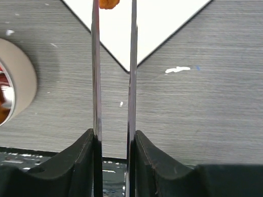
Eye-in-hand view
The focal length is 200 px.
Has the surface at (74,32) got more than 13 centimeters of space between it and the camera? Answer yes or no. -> Yes
